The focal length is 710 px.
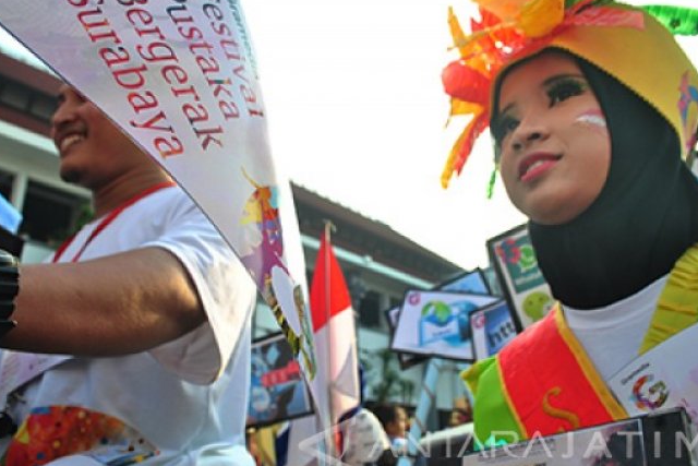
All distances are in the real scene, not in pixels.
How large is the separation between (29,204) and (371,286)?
348 inches

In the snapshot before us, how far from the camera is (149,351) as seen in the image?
3.96 feet

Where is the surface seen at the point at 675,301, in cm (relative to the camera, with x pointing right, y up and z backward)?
(59, -12, -129)

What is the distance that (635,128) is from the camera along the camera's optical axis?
145 cm

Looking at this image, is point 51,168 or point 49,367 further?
point 51,168

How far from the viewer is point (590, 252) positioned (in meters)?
1.44

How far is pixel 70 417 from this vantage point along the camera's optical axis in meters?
1.23

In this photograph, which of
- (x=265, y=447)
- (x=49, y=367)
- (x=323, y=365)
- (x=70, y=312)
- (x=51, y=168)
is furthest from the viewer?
(x=51, y=168)

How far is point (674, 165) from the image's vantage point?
57.0 inches

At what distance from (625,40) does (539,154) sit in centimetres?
31

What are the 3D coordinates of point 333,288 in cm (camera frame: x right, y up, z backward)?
(-10, -33, -427)

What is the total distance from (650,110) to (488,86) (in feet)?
1.29

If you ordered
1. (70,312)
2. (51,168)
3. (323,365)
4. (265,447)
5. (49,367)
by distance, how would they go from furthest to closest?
(51,168), (265,447), (323,365), (49,367), (70,312)

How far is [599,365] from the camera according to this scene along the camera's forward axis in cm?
138

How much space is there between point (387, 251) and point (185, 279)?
18002 millimetres

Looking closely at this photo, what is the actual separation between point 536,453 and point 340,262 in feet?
51.9

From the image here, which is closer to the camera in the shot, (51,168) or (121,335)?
(121,335)

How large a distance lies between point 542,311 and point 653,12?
1.16 m

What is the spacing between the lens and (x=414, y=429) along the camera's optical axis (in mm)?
4173

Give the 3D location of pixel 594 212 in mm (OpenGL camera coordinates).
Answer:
(491, 41, -1431)

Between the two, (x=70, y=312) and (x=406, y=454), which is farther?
(x=406, y=454)

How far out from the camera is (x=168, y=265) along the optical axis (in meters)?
1.05

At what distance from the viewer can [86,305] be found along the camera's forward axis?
90 centimetres
